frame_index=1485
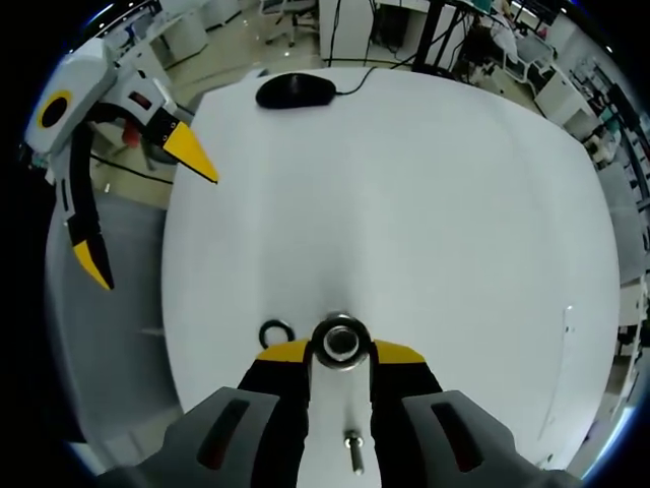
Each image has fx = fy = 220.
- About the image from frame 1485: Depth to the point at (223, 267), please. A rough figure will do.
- ~20 centimeters
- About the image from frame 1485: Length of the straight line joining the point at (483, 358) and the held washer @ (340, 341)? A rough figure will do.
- ~19 centimeters
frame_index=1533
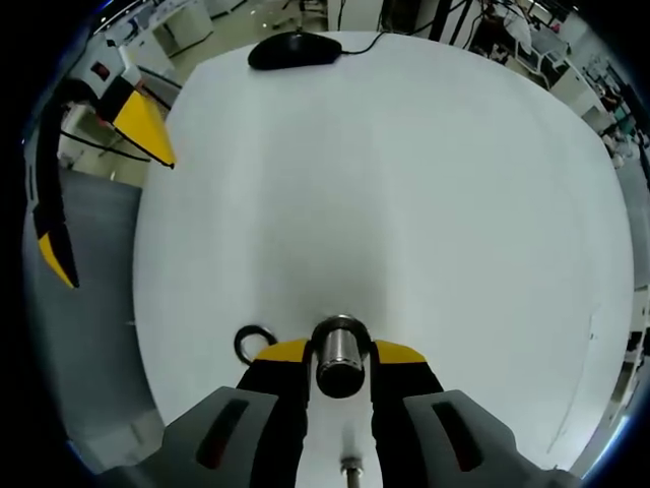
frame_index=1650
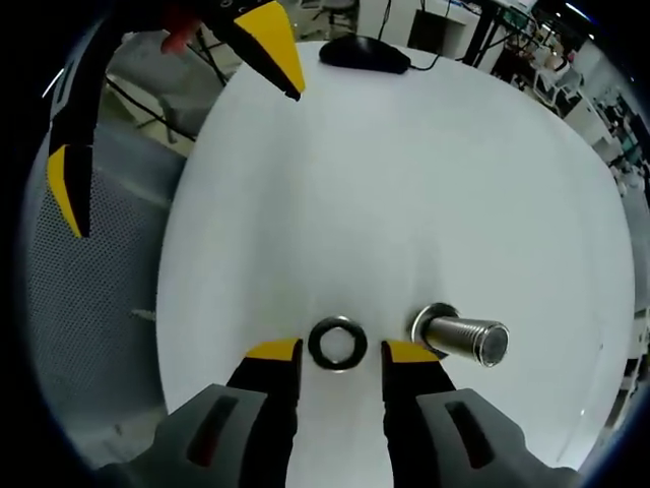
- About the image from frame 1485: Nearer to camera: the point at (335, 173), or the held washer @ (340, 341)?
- The held washer @ (340, 341)
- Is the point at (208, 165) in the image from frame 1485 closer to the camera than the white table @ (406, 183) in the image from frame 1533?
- Yes
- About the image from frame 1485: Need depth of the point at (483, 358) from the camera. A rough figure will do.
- ~18 centimeters
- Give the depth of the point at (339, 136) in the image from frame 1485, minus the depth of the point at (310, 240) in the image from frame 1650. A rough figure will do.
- 9 centimeters
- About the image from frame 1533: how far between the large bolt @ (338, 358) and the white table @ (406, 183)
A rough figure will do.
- ~13 centimeters
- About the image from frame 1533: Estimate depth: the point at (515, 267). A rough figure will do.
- ~14 centimeters
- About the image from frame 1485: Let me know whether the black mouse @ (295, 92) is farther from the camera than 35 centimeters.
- No
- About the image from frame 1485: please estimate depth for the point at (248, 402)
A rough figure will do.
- ~5 centimeters
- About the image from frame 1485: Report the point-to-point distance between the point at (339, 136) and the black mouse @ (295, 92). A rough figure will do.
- ~10 centimeters
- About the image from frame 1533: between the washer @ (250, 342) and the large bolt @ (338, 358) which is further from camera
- The washer
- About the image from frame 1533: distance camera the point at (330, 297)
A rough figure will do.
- ~14 centimeters
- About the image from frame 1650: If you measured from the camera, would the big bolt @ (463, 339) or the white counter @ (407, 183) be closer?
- The big bolt
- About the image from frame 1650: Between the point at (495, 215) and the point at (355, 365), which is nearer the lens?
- The point at (355, 365)
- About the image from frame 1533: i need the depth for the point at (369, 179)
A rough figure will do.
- ~15 centimeters
